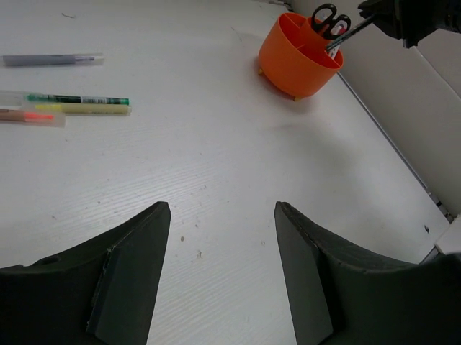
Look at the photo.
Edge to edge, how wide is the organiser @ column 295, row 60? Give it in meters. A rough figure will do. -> 0.14m, roughly.
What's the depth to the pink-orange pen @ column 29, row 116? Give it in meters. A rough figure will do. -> Close to 0.30m.
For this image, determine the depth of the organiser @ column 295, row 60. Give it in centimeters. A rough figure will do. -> Around 48cm.
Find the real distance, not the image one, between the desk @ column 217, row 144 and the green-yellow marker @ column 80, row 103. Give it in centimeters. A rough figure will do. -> approx 18cm
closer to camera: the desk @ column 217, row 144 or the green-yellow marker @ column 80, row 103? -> Going with the green-yellow marker.
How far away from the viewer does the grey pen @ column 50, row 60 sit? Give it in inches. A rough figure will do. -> About 14in.
